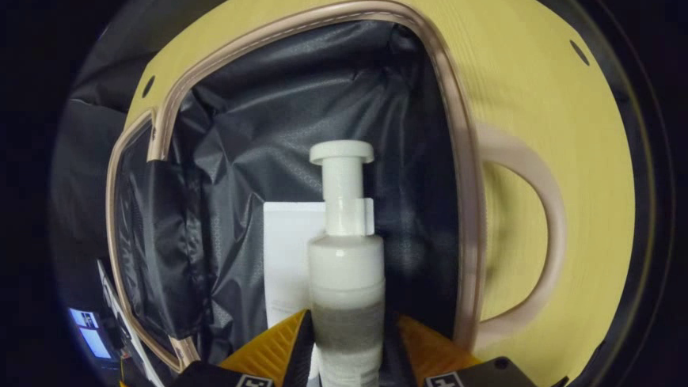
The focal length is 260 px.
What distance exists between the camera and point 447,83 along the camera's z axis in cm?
11.2

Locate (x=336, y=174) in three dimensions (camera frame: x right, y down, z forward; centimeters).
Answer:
(-0.3, -1.0, 11.7)

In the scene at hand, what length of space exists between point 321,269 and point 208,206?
193 millimetres

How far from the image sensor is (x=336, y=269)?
0.348 feet

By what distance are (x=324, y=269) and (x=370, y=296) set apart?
0.025m

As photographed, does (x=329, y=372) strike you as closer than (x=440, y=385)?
No

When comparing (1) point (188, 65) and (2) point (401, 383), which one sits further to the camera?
(1) point (188, 65)

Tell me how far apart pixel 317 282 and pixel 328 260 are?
15 millimetres

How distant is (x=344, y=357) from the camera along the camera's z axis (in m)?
0.103

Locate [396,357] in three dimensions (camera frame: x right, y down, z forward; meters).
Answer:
(0.021, 0.071, 0.081)

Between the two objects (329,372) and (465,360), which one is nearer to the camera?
(465,360)

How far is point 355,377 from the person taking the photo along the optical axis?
0.352 ft

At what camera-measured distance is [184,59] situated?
9.86 inches

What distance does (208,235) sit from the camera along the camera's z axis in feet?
0.803

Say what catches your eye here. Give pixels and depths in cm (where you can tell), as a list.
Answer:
- suitcase (460, 158)
- pump bottle (345, 269): 10.5 cm
- tube (285, 261)

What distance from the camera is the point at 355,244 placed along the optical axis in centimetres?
10.7

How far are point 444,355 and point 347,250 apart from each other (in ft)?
0.210

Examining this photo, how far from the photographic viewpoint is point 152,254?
0.187 meters
